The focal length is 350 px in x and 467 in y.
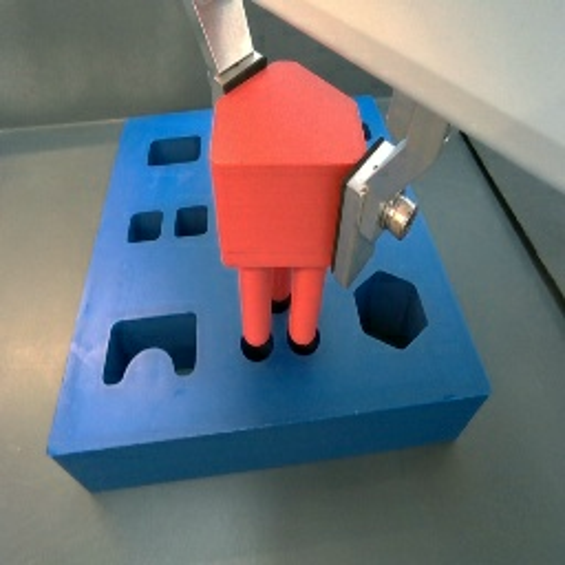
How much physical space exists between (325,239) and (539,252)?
255mm

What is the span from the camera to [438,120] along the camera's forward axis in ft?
0.295

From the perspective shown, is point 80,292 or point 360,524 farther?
point 80,292

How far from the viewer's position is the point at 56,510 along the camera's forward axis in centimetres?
19.8

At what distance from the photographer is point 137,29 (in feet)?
1.154

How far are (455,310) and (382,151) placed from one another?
0.128m

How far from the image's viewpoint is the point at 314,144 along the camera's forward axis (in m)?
0.115

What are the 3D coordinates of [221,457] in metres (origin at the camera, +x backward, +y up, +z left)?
(-0.190, -0.073, 0.030)

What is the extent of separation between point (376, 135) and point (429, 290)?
126 mm

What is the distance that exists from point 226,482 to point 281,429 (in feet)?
0.183

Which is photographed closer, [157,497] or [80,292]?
[157,497]

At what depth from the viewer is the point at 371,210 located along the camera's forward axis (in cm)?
10.9

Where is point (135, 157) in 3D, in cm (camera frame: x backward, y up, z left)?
(-28.0, 7.6, 11.5)

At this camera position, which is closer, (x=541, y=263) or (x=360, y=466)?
(x=360, y=466)

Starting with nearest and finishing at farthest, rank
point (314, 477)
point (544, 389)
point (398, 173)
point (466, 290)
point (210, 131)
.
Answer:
1. point (398, 173)
2. point (314, 477)
3. point (544, 389)
4. point (466, 290)
5. point (210, 131)

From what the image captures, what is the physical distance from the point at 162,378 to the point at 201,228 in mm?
105

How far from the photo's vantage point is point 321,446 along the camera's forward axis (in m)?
0.196

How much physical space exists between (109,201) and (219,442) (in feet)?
0.533

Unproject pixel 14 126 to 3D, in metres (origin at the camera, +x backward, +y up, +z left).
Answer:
(-0.389, 0.133, 0.298)

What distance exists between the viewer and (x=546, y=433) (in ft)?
0.720

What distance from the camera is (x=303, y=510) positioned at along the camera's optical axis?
197 millimetres

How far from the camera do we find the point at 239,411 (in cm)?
17.5

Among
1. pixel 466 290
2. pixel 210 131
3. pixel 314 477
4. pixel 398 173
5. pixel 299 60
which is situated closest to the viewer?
pixel 398 173
